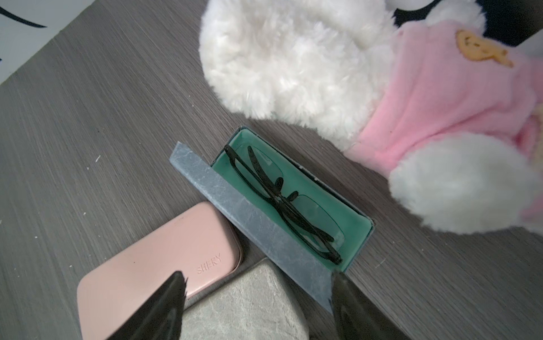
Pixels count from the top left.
Operator: From what the wrist cam shows, up or down to be dead-on the plush toy?
Robot: up
Operator: would 1.1in of forward travel leave the gripper short of the pink case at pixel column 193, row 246
Robot: yes
Operator: gripper to the plush toy: go left or go right?
Robot: right
